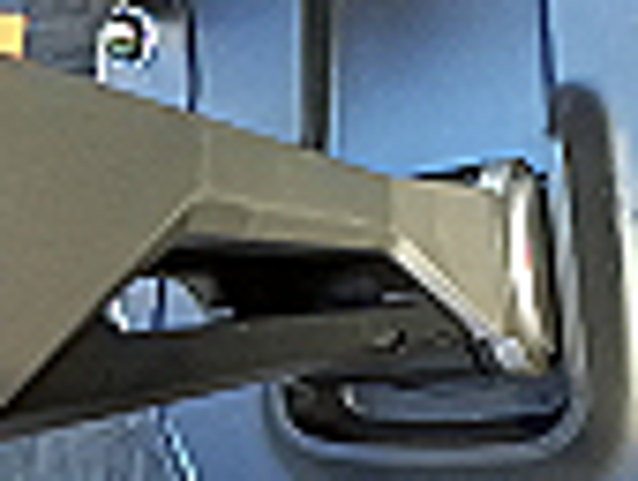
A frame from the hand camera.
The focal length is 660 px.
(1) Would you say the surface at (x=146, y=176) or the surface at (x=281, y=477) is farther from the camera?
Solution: the surface at (x=281, y=477)
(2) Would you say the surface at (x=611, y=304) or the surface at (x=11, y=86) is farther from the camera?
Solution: the surface at (x=611, y=304)
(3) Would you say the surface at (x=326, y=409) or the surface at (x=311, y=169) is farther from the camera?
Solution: the surface at (x=326, y=409)
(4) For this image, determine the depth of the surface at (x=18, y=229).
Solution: 13.6 cm
